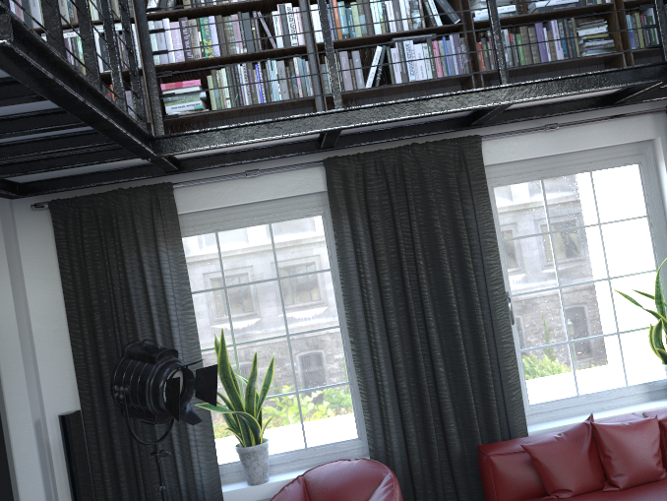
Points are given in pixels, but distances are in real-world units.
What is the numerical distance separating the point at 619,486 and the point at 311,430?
5.85ft

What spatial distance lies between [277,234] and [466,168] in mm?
1188

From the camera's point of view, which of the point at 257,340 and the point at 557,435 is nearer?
the point at 557,435

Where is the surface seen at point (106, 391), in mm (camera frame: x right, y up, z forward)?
(-1243, -771, 4904)

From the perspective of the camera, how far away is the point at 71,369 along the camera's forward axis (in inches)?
198

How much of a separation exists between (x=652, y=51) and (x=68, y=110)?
3.62 meters

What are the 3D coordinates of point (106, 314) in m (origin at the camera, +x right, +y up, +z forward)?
(-1.26, -0.35, 4.96)

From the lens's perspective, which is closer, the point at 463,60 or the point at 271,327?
the point at 463,60

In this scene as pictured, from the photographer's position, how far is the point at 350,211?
501 centimetres

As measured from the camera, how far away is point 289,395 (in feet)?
17.1

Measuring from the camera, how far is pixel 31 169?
4102mm

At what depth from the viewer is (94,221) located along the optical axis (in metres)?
4.94

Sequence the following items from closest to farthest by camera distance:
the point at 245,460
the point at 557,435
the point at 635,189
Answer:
1. the point at 557,435
2. the point at 245,460
3. the point at 635,189

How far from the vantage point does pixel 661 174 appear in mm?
5294

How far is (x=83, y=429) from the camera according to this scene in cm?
488

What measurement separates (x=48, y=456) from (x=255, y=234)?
167 centimetres

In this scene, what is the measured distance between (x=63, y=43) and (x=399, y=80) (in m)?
2.61

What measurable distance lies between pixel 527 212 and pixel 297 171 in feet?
4.73

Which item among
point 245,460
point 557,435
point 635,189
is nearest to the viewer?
point 557,435

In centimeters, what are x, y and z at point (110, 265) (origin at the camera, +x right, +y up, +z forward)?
(-124, -8, 495)

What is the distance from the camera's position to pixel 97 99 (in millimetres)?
2992

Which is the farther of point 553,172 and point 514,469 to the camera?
point 553,172

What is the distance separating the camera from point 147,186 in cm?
496
